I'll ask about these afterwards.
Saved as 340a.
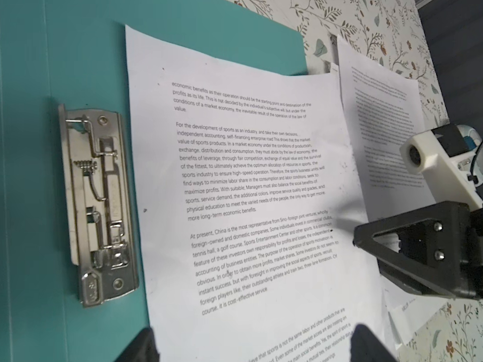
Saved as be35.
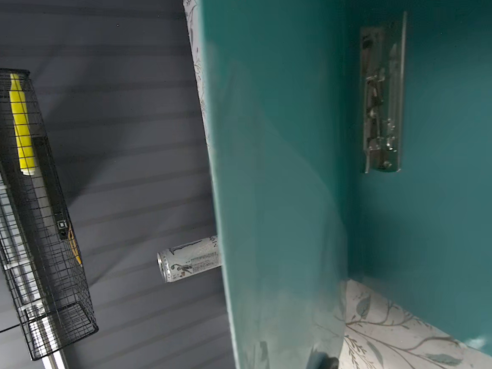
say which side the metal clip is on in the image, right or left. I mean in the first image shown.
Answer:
left
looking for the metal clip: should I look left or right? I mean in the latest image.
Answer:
right
